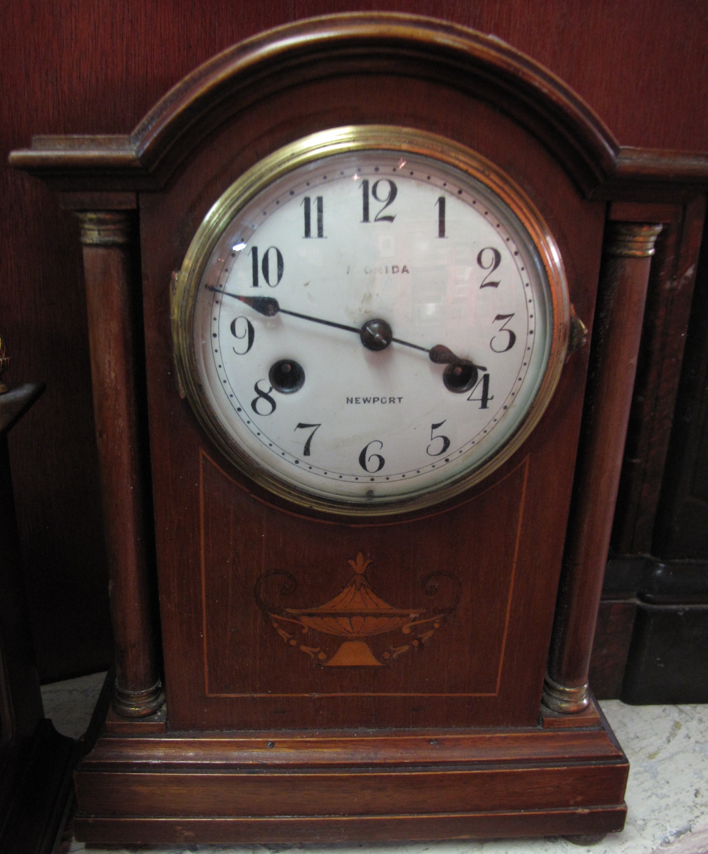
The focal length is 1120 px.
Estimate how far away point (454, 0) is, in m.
0.54
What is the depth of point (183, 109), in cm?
41.8
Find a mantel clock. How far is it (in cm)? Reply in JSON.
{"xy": [357, 438], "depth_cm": 45.8}
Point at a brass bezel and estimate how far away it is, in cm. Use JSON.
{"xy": [301, 159], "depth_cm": 42.4}
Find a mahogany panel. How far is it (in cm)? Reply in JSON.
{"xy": [350, 535], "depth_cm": 48.1}
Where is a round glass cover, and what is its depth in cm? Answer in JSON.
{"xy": [372, 318], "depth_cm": 44.0}
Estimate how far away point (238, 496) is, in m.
0.47
